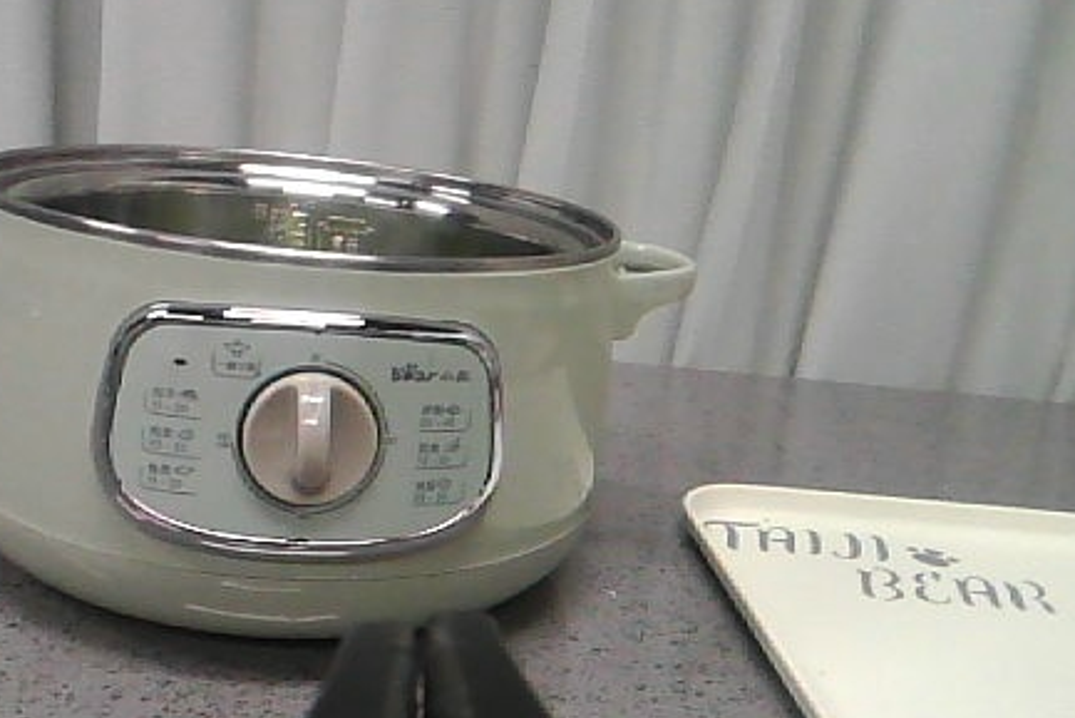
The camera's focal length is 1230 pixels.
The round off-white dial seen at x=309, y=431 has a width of 3.9 cm.
